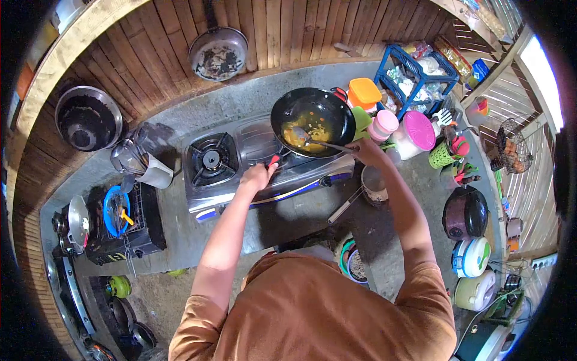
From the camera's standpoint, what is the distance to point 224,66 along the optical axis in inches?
18.23

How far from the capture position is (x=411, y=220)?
34.3cm

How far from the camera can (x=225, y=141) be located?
74.3 centimetres

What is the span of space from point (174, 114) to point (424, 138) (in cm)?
114.1

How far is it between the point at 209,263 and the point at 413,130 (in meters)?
0.918

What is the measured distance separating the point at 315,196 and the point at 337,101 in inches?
16.27

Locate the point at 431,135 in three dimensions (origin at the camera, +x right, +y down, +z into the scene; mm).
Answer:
(734, -193, 704)

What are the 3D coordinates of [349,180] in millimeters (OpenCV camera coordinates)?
(281, 29, 787)

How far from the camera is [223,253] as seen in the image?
342 millimetres

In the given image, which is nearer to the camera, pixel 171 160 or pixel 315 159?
pixel 315 159

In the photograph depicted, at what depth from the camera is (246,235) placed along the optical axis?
74.6 centimetres

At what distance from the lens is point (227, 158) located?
2.366ft

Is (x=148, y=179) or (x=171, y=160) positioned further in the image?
(x=171, y=160)

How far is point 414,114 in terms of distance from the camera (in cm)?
72.6

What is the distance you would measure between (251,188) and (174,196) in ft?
1.842

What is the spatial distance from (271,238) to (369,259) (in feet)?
1.565

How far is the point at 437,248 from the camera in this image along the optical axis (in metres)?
0.735

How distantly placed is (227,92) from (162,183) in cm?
50.8

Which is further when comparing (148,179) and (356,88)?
(356,88)

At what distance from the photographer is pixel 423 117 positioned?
2.385 ft

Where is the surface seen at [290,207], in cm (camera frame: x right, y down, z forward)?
(1.6, 14.6, 78.7)
